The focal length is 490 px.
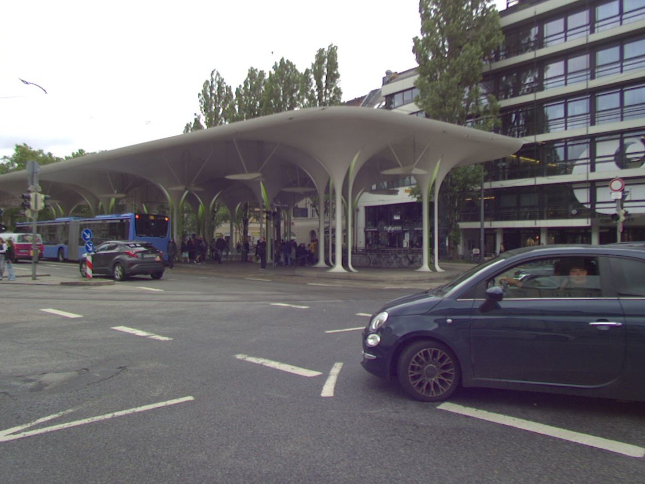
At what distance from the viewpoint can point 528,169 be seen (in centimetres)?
5006

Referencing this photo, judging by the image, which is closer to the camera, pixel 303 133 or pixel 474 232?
pixel 303 133

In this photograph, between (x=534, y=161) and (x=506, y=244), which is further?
(x=506, y=244)

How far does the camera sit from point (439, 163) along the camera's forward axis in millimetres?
25211

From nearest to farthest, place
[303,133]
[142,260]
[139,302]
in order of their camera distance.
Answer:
[139,302] < [142,260] < [303,133]

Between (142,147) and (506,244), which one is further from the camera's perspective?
(506,244)

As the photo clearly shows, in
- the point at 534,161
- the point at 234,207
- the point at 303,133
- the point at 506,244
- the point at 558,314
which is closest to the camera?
the point at 558,314

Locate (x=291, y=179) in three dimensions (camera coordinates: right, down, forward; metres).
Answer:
(-2.26, -4.29, 34.33)

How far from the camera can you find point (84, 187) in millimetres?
38859

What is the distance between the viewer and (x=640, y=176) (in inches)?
1448

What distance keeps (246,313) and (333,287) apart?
8610 mm

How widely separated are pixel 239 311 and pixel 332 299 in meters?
3.85

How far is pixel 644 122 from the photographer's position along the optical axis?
36505 millimetres

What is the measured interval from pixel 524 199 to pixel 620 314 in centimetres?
4902

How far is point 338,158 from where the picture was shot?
895 inches

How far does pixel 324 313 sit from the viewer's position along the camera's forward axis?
11.4m

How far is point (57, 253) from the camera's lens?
108ft

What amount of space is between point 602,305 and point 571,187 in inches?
1635

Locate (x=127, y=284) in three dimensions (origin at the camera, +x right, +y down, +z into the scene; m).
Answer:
(-7.09, 1.49, 17.48)

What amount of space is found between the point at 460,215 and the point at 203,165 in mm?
23298

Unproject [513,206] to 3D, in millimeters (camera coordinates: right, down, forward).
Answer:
(19054, -3464, 49602)

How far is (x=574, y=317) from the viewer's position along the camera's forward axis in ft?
14.0

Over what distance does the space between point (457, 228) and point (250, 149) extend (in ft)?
75.0
